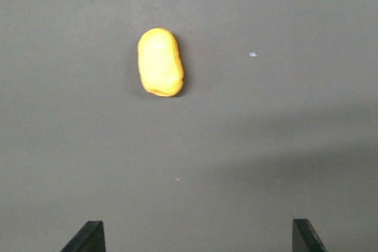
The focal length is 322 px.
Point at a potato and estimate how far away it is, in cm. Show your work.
Position in the image: (160, 62)
Opposite edges: (160, 28), (160, 96)
Apparent size = 96 − 28 = 68 px
True size ≈ 9.1 cm
Distance from the camera = focal length × true size / apparent size = 322 × 9.1 / 68 = 43.1 cm
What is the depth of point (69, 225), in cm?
52.5
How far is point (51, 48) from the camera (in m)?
0.468
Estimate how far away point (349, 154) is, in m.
0.494
